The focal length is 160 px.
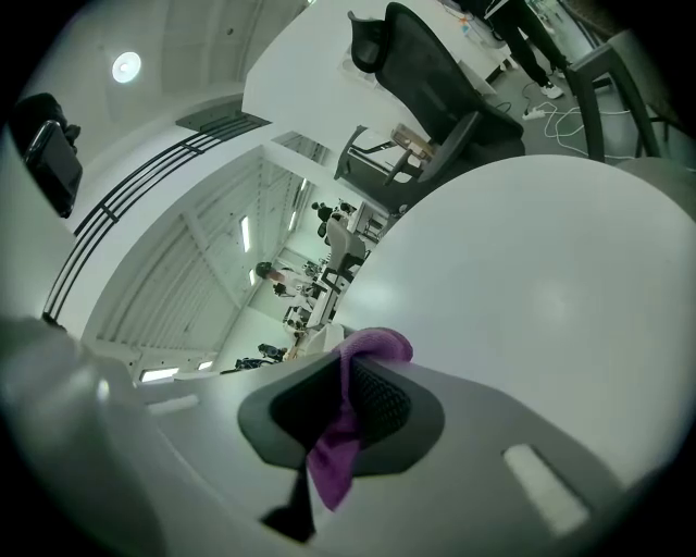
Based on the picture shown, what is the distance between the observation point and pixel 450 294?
13.3cm

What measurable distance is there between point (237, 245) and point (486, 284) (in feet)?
13.837

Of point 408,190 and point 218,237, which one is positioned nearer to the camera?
point 408,190

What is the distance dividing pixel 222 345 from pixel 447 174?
5.665m

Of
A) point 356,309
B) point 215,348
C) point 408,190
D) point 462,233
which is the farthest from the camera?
point 215,348

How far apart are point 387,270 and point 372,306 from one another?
0.063m

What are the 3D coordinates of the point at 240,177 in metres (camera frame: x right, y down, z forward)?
(-1.851, -1.654, 2.334)

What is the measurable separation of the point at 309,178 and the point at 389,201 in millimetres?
1368

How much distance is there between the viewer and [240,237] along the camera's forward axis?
3215 millimetres

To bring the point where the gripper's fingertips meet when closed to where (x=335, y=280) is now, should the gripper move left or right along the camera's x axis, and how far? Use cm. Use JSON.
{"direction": "left", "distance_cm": 10.5}

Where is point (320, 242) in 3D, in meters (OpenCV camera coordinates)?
(-0.772, -0.876, 4.519)

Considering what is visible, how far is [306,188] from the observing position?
4.127m

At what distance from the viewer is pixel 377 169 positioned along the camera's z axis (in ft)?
5.508

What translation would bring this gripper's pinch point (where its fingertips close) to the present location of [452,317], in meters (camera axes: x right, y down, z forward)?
(0.094, -0.017, 0.015)

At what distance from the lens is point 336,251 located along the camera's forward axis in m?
1.223

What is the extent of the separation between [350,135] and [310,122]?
30.60 inches

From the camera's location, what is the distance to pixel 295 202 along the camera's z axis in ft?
13.867

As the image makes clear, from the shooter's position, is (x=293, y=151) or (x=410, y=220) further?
(x=293, y=151)

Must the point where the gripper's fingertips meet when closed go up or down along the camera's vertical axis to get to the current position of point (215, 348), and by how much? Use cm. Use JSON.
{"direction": "down", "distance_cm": 209.9}

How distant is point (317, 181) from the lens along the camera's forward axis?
2.384 meters

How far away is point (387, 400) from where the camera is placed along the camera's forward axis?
0.227ft

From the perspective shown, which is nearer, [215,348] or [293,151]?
[293,151]

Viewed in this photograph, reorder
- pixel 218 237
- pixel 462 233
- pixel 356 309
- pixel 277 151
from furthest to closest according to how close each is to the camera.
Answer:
pixel 218 237 > pixel 277 151 > pixel 356 309 > pixel 462 233

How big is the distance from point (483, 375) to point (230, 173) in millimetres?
2801

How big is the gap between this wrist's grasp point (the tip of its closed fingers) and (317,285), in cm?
160.5

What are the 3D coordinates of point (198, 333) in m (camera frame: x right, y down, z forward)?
(-3.467, 1.392, 2.937)

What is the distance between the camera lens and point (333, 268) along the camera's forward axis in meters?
1.317
